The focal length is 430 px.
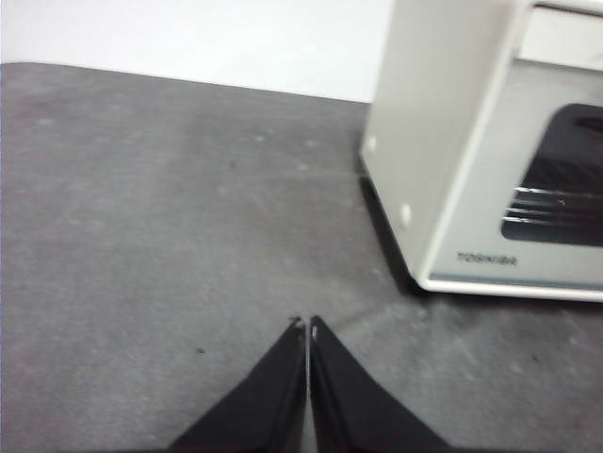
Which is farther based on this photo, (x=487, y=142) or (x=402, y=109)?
(x=402, y=109)

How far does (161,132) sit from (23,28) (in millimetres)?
309

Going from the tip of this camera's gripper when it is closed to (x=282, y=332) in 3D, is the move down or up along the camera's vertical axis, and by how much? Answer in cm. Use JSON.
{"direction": "down", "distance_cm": 3.7}

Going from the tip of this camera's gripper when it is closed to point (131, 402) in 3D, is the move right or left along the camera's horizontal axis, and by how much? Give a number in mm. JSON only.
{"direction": "left", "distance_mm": 91}

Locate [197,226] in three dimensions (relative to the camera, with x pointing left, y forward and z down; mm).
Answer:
(92, 352, -1)

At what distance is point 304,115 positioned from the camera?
616mm

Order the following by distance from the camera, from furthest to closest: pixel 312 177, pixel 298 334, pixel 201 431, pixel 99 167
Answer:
pixel 312 177 → pixel 99 167 → pixel 298 334 → pixel 201 431

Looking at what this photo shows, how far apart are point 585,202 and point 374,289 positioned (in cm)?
14.6

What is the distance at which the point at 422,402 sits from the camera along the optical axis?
243mm

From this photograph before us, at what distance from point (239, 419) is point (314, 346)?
0.101ft

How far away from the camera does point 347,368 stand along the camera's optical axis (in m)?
0.09

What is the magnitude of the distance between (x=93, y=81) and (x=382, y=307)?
0.53 metres

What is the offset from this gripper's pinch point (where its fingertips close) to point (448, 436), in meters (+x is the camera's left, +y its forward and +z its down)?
(-0.073, 0.105, 0.082)

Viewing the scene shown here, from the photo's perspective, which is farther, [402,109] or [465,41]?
[402,109]

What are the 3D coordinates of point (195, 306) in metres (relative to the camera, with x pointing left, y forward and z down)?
(0.074, 0.279, 0.052)

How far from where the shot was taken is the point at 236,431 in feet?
0.23

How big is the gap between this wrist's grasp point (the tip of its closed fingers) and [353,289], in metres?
0.20

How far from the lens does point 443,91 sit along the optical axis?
0.26m

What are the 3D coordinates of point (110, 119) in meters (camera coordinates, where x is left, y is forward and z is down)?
(0.230, 0.501, -0.125)

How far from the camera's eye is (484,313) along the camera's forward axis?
31.5cm

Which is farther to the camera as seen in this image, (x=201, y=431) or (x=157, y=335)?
(x=157, y=335)

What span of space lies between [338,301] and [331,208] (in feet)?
0.42

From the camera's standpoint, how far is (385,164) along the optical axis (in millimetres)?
362

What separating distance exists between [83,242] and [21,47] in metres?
0.47

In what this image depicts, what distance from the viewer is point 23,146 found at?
418 millimetres

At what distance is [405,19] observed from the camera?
33.6 cm

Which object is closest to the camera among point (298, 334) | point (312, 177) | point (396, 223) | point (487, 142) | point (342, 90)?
point (298, 334)
